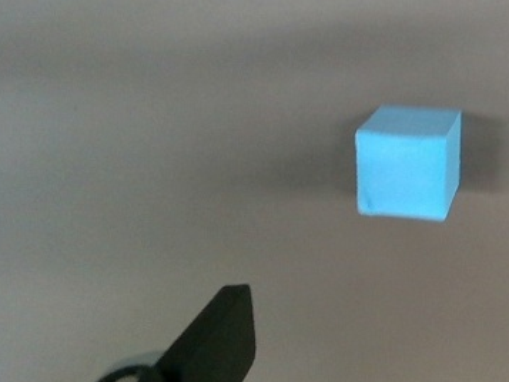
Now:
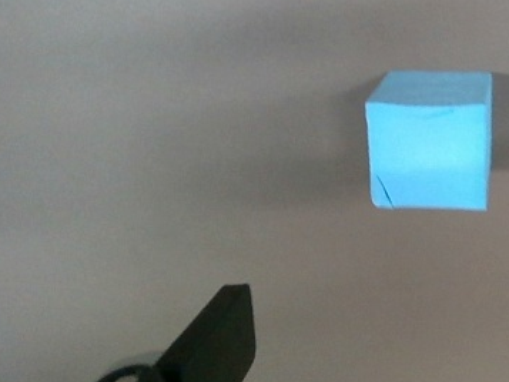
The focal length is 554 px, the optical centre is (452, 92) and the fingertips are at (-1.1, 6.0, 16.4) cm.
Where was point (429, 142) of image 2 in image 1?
[403, 164]
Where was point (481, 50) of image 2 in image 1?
[454, 92]
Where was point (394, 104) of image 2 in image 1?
[377, 134]
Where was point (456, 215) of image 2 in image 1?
[432, 226]
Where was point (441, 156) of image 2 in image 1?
[413, 176]
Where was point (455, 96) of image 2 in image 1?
[427, 129]
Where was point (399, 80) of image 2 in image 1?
[386, 113]
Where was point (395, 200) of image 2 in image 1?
[376, 209]
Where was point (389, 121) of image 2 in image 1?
[373, 147]
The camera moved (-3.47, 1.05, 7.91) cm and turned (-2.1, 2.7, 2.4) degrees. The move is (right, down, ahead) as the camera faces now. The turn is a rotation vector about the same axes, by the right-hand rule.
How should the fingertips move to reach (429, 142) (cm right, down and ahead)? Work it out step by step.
In image 1: (403, 164)
Lens distortion: small
With the camera's turn undone = (403, 164) rotated by (2.1, -2.7, -2.4) degrees = (379, 146)
Disparity in x = 379 - 429 = -50 px
Pixels from centre = 379 - 452 = -73 px
Depth = (focal length · move right - pixels from centre · move ahead) / disparity = (554 · (-3.47) - (-73) · 7.91) / (-50) = (-1922.38 - (-577.43)) / (-50) = -1344.95 / (-50) = 26.9 cm
Right of the camera = (x - centre x) · depth / focal length = (429 - 452) · 26.9 / 554 = -1.1 cm
Down from the camera = (y - centre y) · depth / focal length = (142 - 92) · 26.9 / 554 = 2.4 cm
Offset = (right, down, depth) - fingertips = (-1.1, 2.4, 26.9) - (-1.1, 6.0, 16.4) = (0.0, -3.6, 10.5) cm
Would closing now pinch that exact spot? no
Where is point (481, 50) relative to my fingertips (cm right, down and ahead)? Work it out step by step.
In image 1: (454, 92)
Lens distortion: small
With the camera's turn undone = (454, 92) rotated by (2.1, -2.7, -2.4) degrees = (427, 72)
Disparity in x = 427 - 481 = -54 px
Pixels from centre = 427 - 452 = -25 px
Depth = (focal length · move right - pixels from centre · move ahead) / disparity = (554 · (-3.47) - (-25) · 7.91) / (-54) = (-1922.38 - (-197.75)) / (-54) = -1724.63 / (-54) = 31.9 cm
Right of the camera = (x - centre x) · depth / focal length = (481 - 452) · 31.9 / 554 = 1.7 cm
Down from the camera = (y - centre y) · depth / focal length = (50 - 92) · 31.9 / 554 = -2.4 cm
Offset = (right, down, depth) - fingertips = (1.7, -2.4, 31.9) - (-1.1, 6.0, 16.4) = (2.8, -8.4, 15.5) cm
Would closing now pinch that exact spot? no
